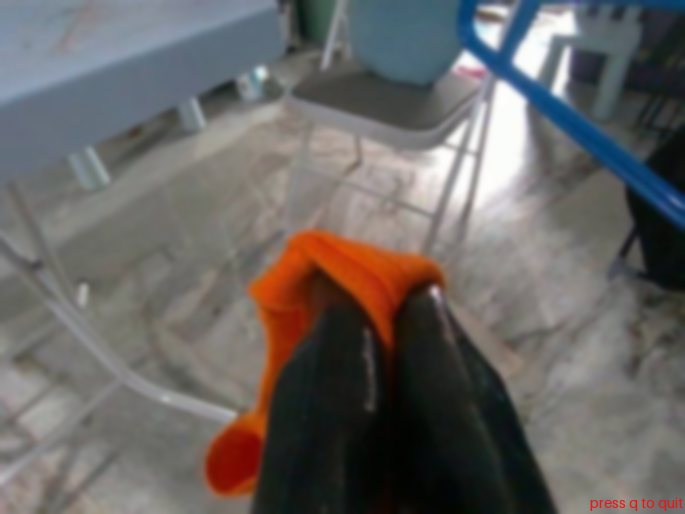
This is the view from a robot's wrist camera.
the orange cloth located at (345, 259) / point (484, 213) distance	118.3 centimeters
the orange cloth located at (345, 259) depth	8.1 centimeters
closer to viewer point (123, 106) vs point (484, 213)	Point (123, 106)
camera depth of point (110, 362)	74.0 centimeters
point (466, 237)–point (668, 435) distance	58.0 centimeters
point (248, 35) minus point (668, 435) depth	-45.0 centimeters
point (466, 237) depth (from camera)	113.0 centimeters
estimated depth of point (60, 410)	83.1 centimeters
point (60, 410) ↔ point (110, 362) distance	20.6 centimeters
